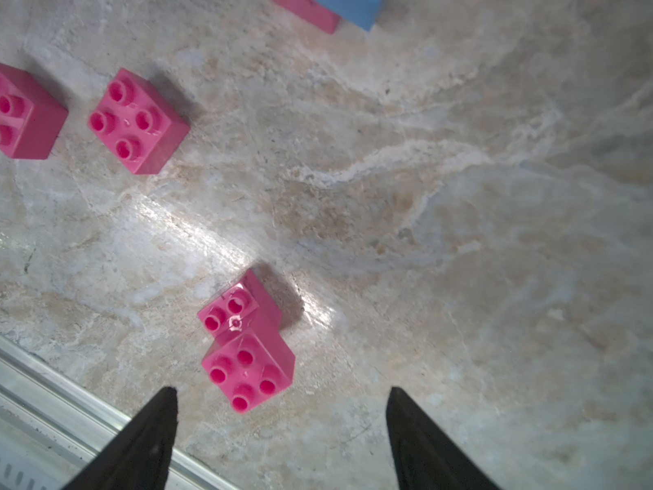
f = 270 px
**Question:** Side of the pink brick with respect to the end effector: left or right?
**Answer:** left

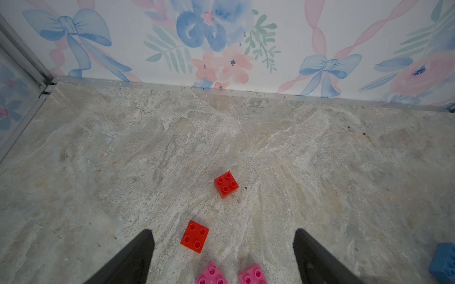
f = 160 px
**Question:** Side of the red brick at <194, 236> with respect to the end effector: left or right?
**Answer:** left

